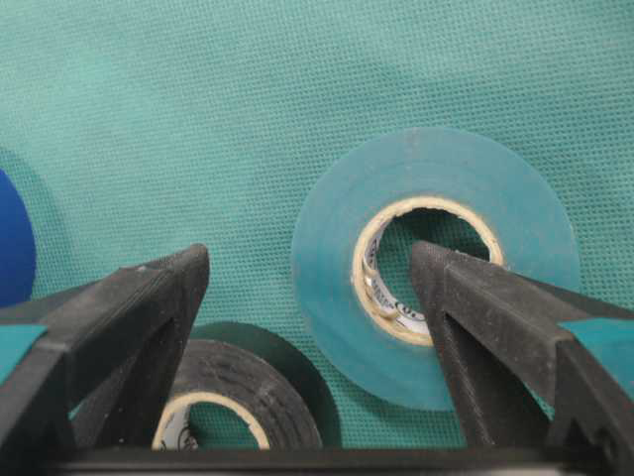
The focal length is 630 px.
- farther from camera: point 481,424 or point 516,45?
- point 516,45
- For this image, determine the depth of point 337,140. No need to be exact.
- around 172 millimeters
- Depth estimate for point 262,298, please. No need to be exact.
- around 185 millimeters
- In this photo, does point 511,63 lie less than 69 millimeters from the point the shot was taken from? Yes or no?
- no
- How far from the camera would you say point 230,111 is? No need to be exact.
- around 180 millimeters
- Point 166,381 is how far from point 337,140? No need to be exact.
- around 78 millimeters
